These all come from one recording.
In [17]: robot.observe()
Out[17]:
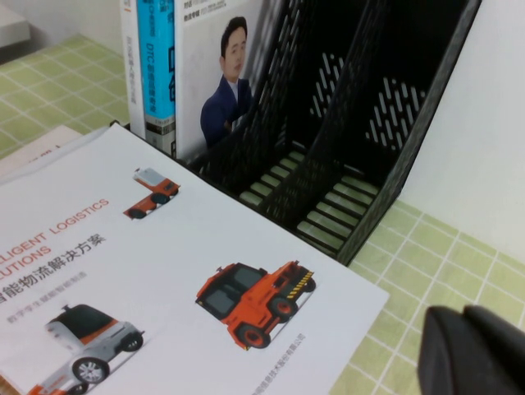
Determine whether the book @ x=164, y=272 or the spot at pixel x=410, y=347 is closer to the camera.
the book @ x=164, y=272
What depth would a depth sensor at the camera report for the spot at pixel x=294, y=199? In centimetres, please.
approximately 50.7 centimeters
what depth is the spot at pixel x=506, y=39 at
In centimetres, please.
approximately 48.5 centimeters
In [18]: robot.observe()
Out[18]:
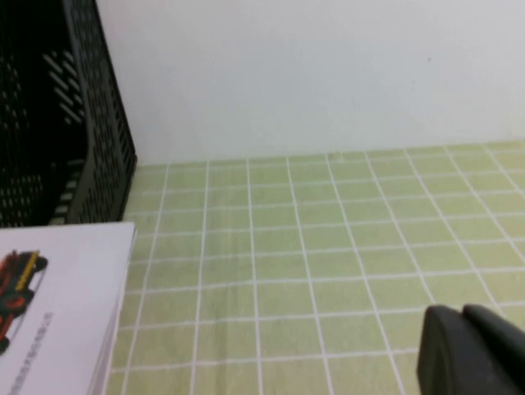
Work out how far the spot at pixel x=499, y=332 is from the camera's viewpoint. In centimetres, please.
approximately 9.7 centimeters
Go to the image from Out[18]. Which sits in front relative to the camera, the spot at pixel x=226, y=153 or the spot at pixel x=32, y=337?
the spot at pixel x=32, y=337
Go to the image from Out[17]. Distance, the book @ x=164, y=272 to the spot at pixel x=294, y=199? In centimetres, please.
approximately 19.0 centimeters
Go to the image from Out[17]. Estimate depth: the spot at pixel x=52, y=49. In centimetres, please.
approximately 73.4 centimeters
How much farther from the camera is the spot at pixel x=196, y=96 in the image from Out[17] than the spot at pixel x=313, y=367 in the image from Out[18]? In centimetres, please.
11.1 centimeters
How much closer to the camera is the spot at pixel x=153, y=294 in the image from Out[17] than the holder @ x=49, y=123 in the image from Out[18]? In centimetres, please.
20.5 centimeters
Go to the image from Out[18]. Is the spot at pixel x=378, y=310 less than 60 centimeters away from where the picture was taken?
yes
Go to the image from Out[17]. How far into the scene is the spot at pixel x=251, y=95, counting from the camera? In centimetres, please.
approximately 54.8 centimeters
